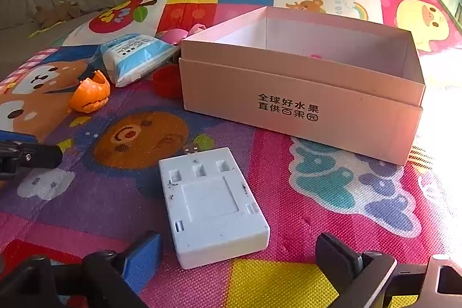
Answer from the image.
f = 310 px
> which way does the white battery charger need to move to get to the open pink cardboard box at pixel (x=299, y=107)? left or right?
Right
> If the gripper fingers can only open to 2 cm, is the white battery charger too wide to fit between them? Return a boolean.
True
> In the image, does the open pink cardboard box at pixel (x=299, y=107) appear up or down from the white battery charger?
Up
